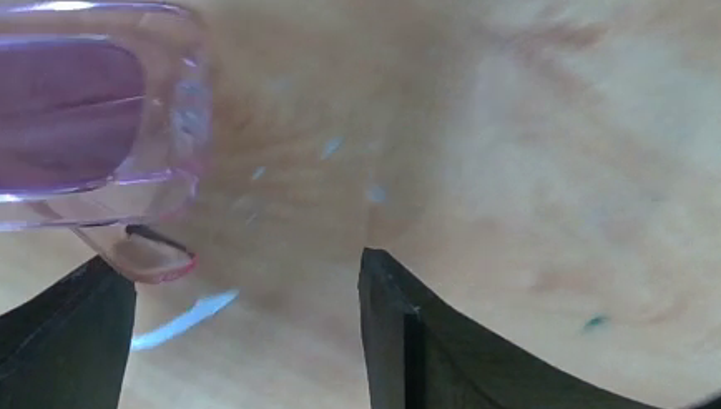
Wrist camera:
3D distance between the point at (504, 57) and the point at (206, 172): 6.4 cm.
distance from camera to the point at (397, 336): 10.5 cm.
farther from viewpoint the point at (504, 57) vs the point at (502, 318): The point at (502, 318).
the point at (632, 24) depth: 14.1 cm.
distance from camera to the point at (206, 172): 14.7 cm.
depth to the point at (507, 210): 15.6 cm.
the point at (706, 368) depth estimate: 17.5 cm.
